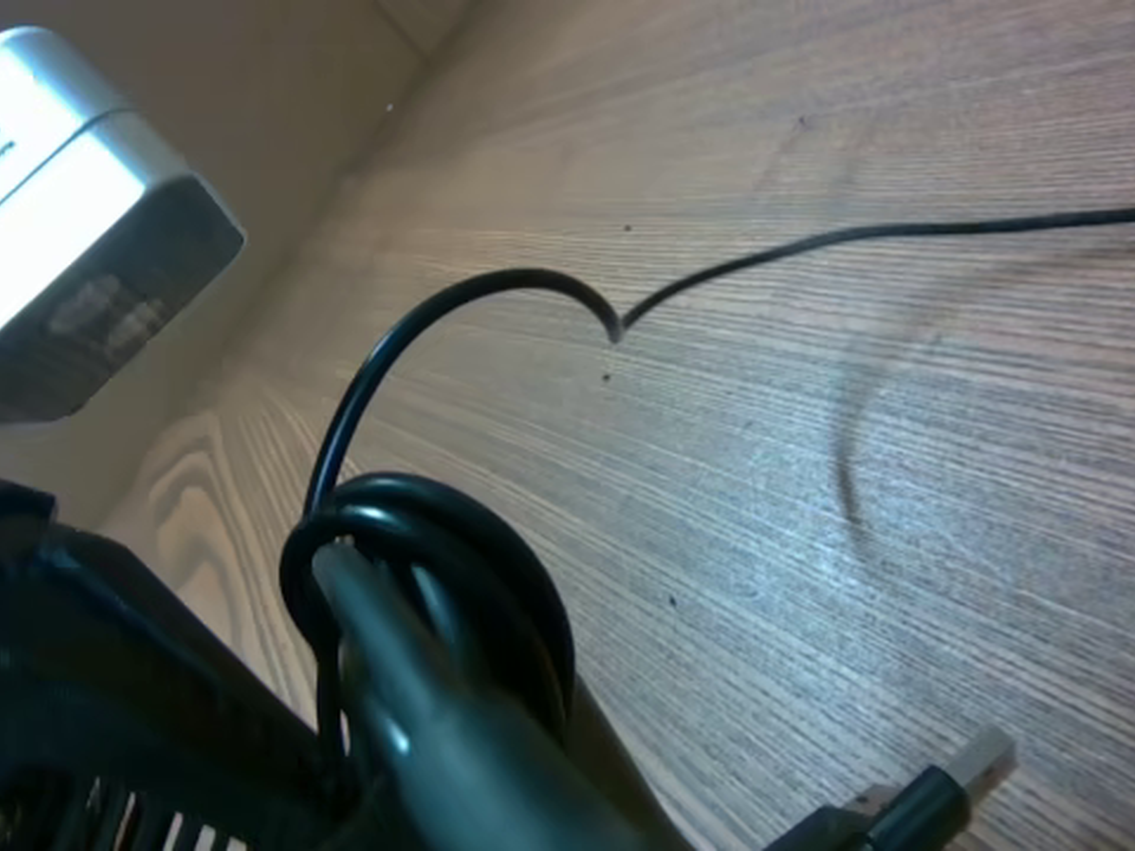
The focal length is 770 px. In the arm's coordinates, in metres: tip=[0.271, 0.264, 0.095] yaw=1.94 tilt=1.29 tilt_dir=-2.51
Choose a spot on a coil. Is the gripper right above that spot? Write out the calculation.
Coil: pixel (455, 556)
Going straight down, the gripper lands at: (515, 705)
Offset right in the image ≈ 0.001 m
Offset up in the image ≈ 0.016 m
Image right, in the arm's axes = (cos(yaw), sin(yaw)) = (cos(1.94), sin(1.94)) = (-0.361, 0.933)
Image up, in the arm's axes = (-sin(yaw), cos(yaw)) = (-0.933, -0.361)
Move = offset right * image right + offset up * image up = 0.001 * (-0.361, 0.933) + 0.016 * (-0.933, -0.361) = (-0.015, -0.005) m
New position = tip + move = (0.271, 0.264) + (-0.015, -0.005) = (0.256, 0.259) m
Length of the move = sqrt((-0.015)^2 + (-0.005)^2) = 0.016 m
Lined up (within 0.02 m)? 0.016 < 0.02, so yes
